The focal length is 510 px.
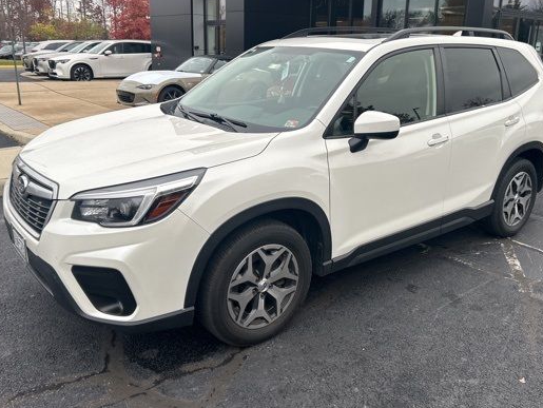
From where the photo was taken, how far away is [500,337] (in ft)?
10.5

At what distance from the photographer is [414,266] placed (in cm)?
425

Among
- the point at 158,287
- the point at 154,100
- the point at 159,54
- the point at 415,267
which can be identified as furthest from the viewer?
the point at 159,54

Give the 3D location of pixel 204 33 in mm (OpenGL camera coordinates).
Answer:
(-2684, 6811, -20448)

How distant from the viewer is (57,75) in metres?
21.8

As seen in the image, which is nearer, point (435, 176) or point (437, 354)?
point (437, 354)

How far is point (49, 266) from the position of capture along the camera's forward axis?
267 cm

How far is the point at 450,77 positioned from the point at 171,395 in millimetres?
2995

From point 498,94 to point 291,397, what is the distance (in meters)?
3.14

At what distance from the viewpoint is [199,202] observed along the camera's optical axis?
2628 millimetres

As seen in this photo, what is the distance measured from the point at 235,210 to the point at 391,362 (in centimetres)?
127

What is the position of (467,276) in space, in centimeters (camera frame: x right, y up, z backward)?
(157, -58, -406)

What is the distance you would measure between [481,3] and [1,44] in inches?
1893

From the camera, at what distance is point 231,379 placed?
9.28 ft

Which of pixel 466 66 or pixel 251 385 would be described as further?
pixel 466 66

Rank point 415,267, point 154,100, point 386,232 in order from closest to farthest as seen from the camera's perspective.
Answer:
point 386,232 → point 415,267 → point 154,100

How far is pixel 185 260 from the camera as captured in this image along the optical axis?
8.70ft

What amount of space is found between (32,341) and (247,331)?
1.30m

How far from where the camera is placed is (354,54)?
11.4ft

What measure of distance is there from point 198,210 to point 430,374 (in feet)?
5.17

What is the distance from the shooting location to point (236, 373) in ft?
9.44

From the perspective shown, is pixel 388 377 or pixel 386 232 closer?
pixel 388 377

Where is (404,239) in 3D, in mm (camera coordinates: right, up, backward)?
(969, -261, -3716)
